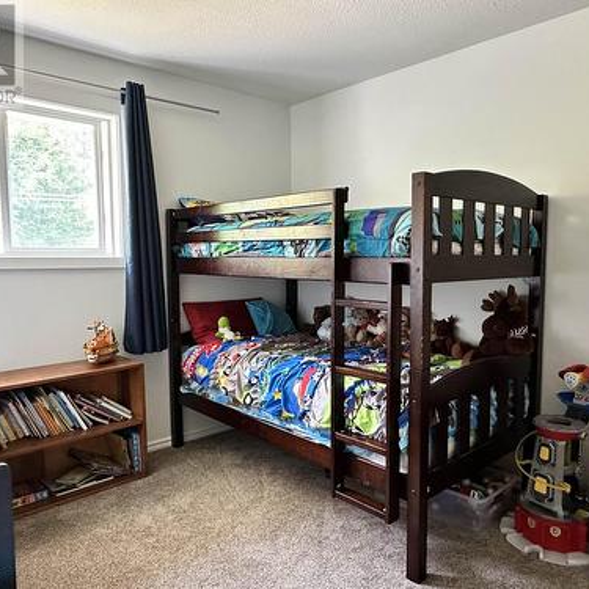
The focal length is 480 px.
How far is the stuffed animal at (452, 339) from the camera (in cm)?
265.6
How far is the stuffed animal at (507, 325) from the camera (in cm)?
234.0
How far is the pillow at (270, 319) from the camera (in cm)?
331.8
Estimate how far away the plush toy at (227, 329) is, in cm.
308.4
